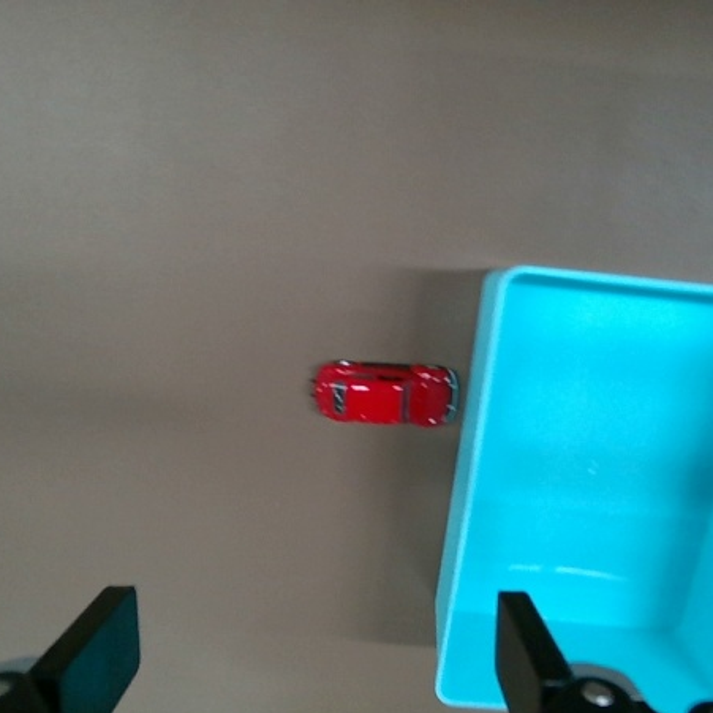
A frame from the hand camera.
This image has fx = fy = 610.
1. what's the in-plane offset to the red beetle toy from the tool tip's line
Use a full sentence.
Aiming the tool tip at the red beetle toy without moving forward requires 7 mm right and 22 mm up.
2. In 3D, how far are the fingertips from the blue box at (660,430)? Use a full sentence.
Right now, the blue box is 395 mm from the gripper tips.
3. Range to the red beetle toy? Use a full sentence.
The red beetle toy appears at a camera distance of 427 mm.
